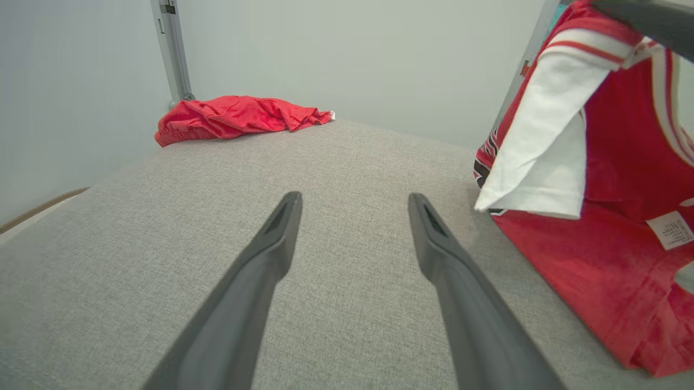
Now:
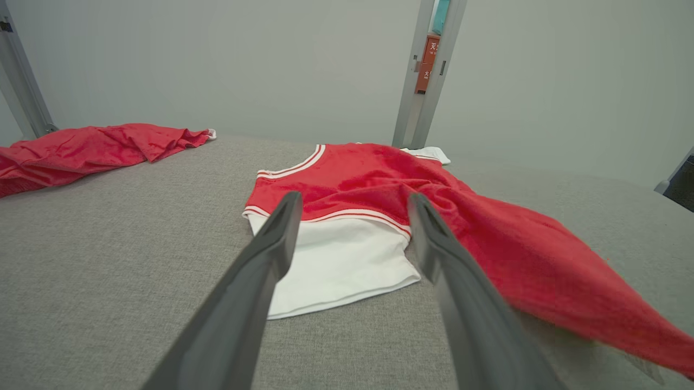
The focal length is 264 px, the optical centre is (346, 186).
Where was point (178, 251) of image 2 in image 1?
[326, 201]
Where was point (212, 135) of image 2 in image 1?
[332, 116]
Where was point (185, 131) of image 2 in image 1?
[315, 110]
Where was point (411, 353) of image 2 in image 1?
[527, 321]
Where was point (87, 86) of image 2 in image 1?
[222, 65]
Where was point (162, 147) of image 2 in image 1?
[299, 121]
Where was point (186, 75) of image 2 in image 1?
[304, 62]
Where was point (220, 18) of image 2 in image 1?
[344, 13]
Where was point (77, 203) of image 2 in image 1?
[243, 154]
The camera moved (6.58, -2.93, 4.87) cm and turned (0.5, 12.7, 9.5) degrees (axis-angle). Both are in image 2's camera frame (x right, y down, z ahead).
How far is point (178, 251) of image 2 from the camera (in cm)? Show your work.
In image 1: (326, 201)
Lens distortion: small
Corrected for the turn = (326, 201) rotated by (-0.5, -12.7, -9.5) degrees = (269, 212)
Disparity in x = 269 - 178 = 91 px
Pixels from centre = 269 - 346 = -77 px
Depth = (focal length * move right - pixels from centre * move ahead) / disparity = (264 * 6.58 - (-77) * 4.87) / 91 = (1737.12 - (-374.99)) / 91 = 2112.11 / 91 = 23.2 cm
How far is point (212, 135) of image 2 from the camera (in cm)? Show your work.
In image 1: (332, 116)
Lens distortion: small
Corrected for the turn = (332, 116) rotated by (-0.5, -12.7, -9.5) degrees = (260, 124)
Disparity in x = 260 - 212 = 48 px
Pixels from centre = 260 - 346 = -86 px
Depth = (focal length * move right - pixels from centre * move ahead) / disparity = (264 * 6.58 - (-86) * 4.87) / 48 = (1737.12 - (-418.82)) / 48 = 2155.94 / 48 = 44.9 cm
